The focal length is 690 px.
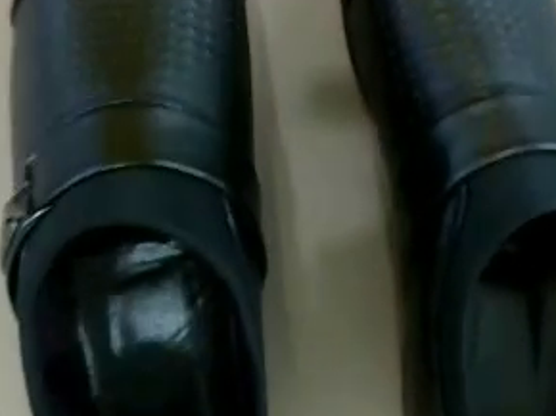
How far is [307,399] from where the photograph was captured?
0.892 ft

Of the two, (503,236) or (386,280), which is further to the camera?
(386,280)

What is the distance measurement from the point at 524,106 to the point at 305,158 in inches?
3.86

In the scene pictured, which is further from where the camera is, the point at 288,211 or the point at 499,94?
the point at 288,211

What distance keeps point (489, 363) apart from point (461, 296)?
0.257 feet

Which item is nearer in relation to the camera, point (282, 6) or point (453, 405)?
point (453, 405)

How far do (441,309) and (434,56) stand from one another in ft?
0.26

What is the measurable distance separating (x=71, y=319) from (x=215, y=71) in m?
0.08

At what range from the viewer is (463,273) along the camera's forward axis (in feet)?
0.59

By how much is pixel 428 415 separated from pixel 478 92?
10.1 cm

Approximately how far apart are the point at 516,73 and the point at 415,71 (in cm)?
3.2

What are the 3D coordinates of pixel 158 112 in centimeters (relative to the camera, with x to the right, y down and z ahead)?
(-3.2, -2.6, 18.4)

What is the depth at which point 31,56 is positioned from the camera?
20.5 cm

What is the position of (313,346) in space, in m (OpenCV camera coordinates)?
(0.014, 0.054, 0.271)

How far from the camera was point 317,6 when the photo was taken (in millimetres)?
267

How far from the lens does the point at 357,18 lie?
0.24m

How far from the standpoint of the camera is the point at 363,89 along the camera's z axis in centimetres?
25.6

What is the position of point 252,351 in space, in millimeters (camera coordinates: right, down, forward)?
(-6, 37, 176)

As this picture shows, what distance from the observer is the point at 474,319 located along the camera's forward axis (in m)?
0.18

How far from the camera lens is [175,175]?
0.17 m

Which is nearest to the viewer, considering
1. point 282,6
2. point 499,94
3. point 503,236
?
point 503,236

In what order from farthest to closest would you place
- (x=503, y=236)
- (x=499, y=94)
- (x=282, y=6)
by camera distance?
(x=282, y=6)
(x=499, y=94)
(x=503, y=236)

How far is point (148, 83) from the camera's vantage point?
18.8 centimetres
